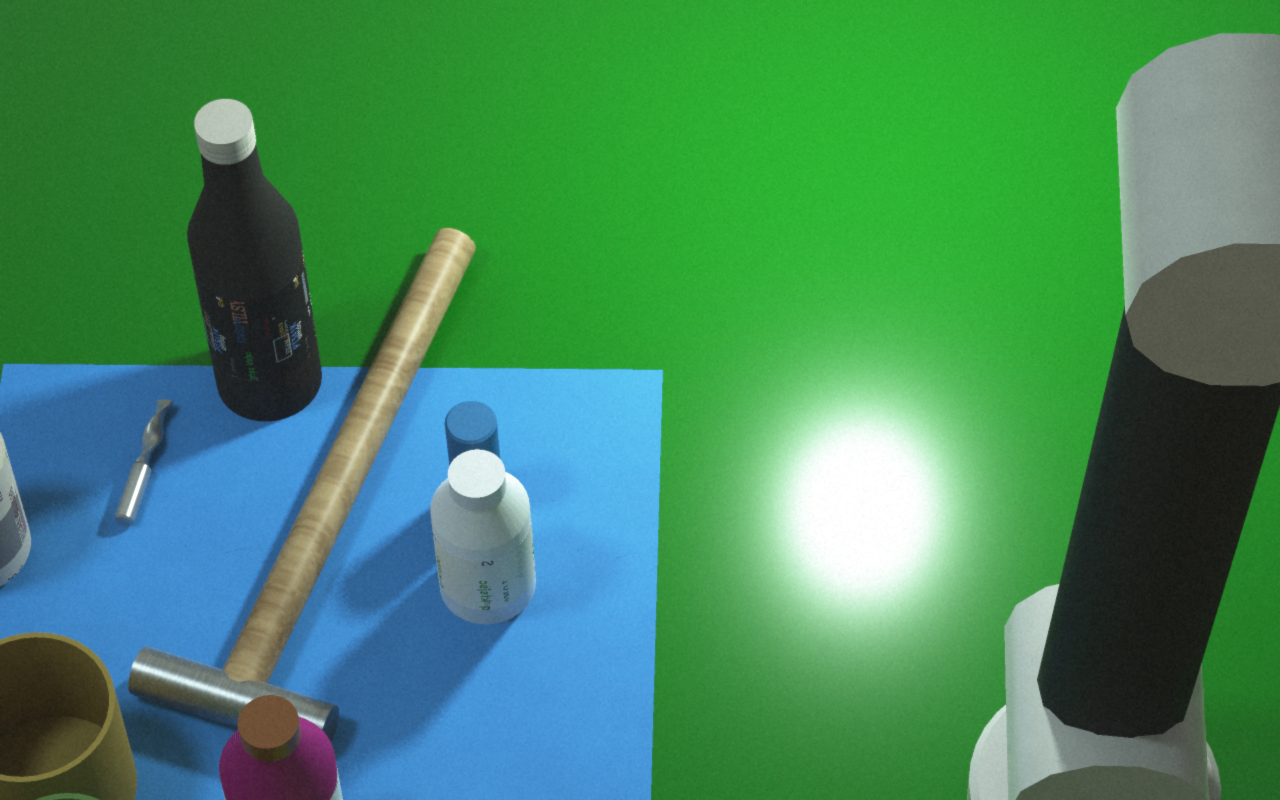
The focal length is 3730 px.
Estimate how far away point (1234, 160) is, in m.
1.47
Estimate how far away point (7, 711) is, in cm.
196.6
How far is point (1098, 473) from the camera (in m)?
1.66
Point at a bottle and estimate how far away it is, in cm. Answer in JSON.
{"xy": [483, 540], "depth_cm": 195.4}
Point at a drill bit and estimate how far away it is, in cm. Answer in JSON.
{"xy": [141, 467], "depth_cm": 206.8}
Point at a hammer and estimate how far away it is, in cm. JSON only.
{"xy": [315, 518], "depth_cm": 202.9}
